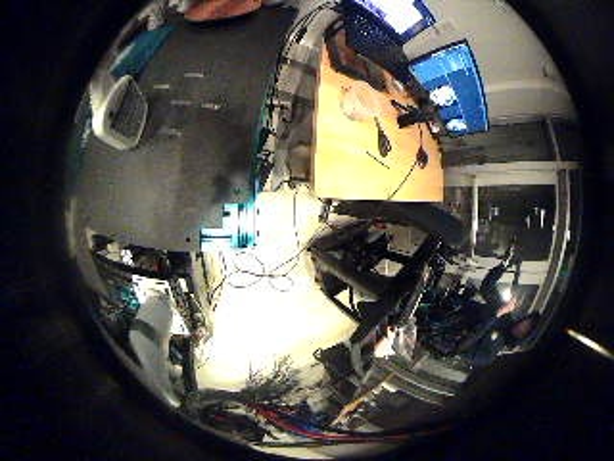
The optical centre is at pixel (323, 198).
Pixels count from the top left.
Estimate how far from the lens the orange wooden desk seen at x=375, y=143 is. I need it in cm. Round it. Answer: 50 centimeters.
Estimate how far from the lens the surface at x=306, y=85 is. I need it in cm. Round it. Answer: 97 centimeters.
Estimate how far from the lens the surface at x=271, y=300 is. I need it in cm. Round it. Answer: 97 centimeters.
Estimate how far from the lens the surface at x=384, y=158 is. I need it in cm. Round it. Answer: 53 centimeters.
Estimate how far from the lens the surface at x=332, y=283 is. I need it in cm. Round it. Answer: 98 centimeters.
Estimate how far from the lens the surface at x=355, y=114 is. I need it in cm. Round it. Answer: 39 centimeters.
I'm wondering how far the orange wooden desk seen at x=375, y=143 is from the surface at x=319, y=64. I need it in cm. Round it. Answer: 34 centimeters.
